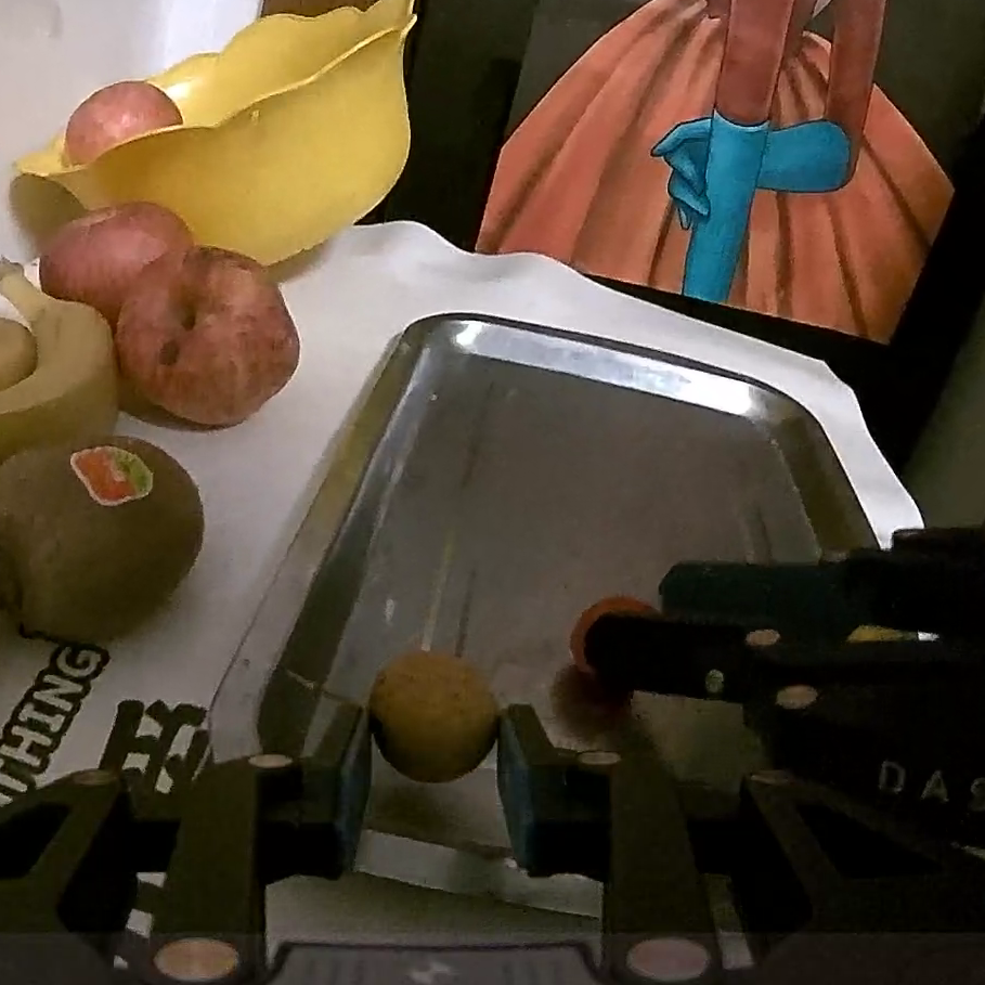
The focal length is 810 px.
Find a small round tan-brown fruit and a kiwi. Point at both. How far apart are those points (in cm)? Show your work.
Small round tan-brown fruit: at (435, 711), depth ~ 15.5 cm
Kiwi: at (86, 535), depth ~ 16.9 cm
Difference across the image ~ 8.5 cm
Depth difference = 16.9 - 15.5 = 1.4 cm
Total distance = sqrt(difference across the image**2 + depth difference**2) = sqrt(8.5**2 + 1.4**2) = 8.6 cm
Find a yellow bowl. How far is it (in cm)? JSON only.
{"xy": [290, 139], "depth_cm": 30.4}
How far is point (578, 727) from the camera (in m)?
0.202
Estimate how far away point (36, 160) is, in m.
0.345
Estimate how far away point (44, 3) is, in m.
0.311
